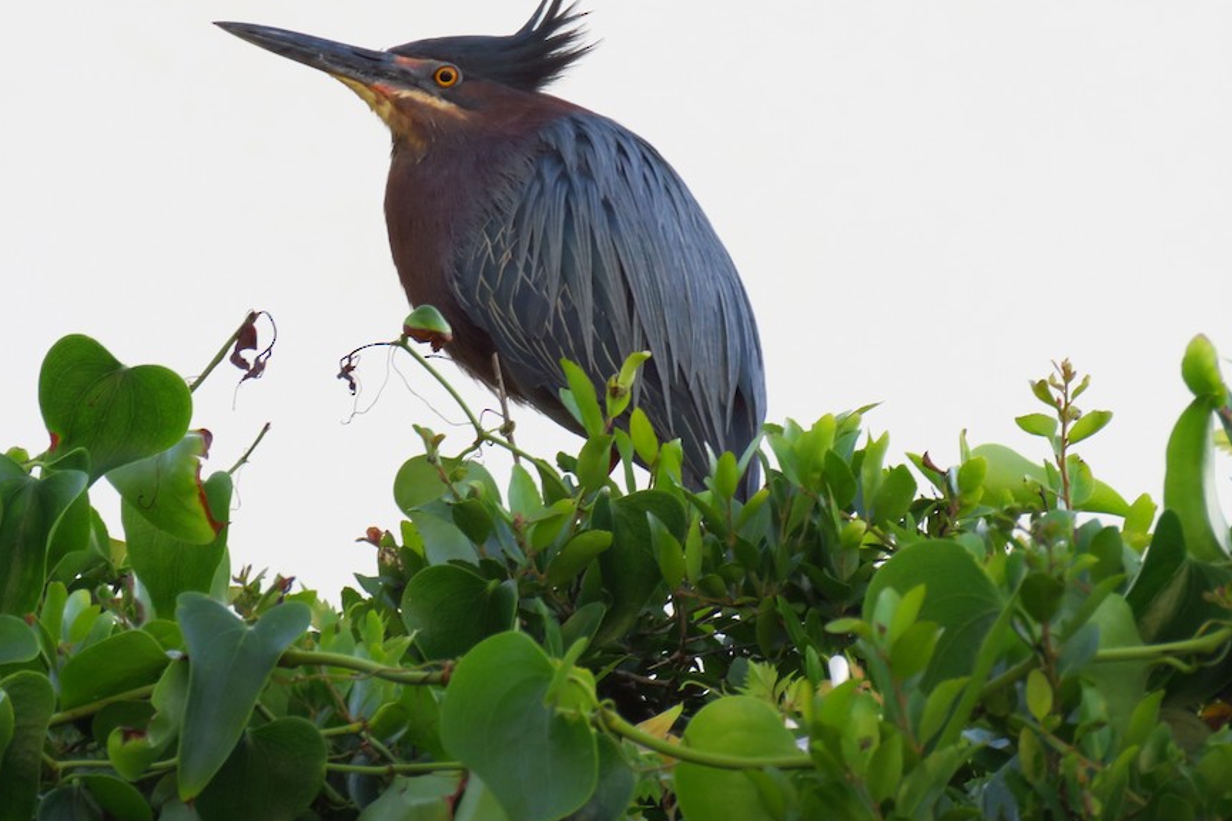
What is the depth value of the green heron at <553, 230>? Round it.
approximately 81cm
